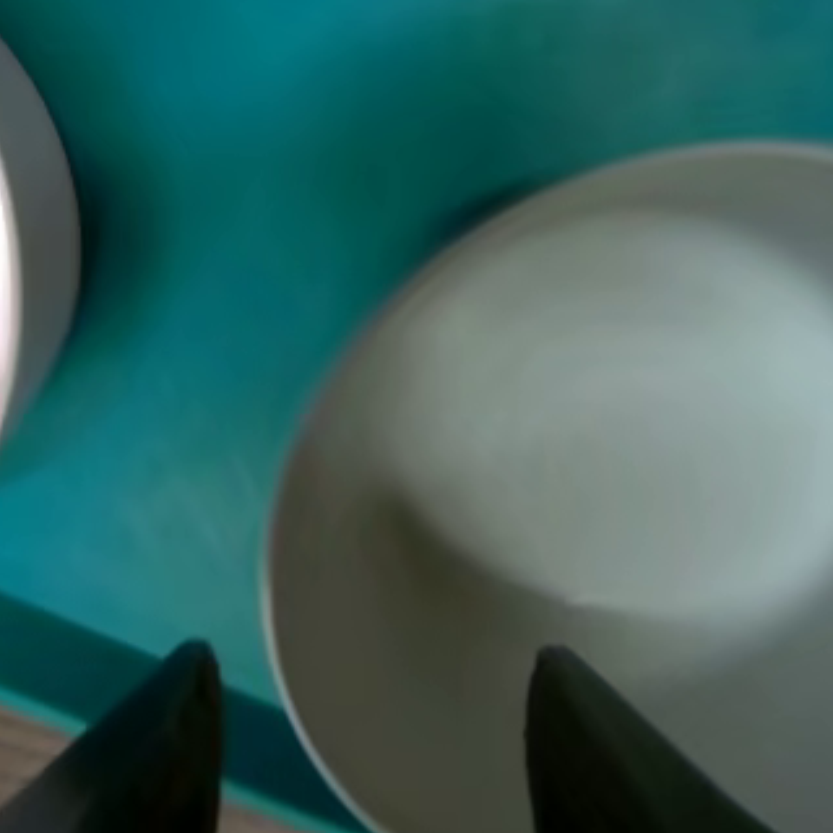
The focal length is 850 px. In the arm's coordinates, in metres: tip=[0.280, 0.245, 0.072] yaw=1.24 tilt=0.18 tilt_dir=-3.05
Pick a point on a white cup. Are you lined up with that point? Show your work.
White cup: pixel (727, 443)
Going straight down, the gripper lands at: (395, 483)
Offset right in the image ≈ 0.060 m
Offset up in the image ≈ 0.008 m
Image right, in the arm's axes = (cos(yaw), sin(yaw)) = (cos(1.24), sin(1.24)) = (0.325, 0.946)
Image up, in the arm's axes = (-sin(yaw), cos(yaw)) = (-0.946, 0.325)
Move = offset right × image right + offset up × image up = 0.060 × (0.325, 0.946) + 0.008 × (-0.946, 0.325) = (0.012, 0.059) m
New position = tip + move = (0.280, 0.245) + (0.012, 0.059) = (0.292, 0.304) m
Length of the move = √(0.012² + 0.059²) = 0.060 m
Lined up (within 0.02 m)? 0.060 ≥ 0.02, so no
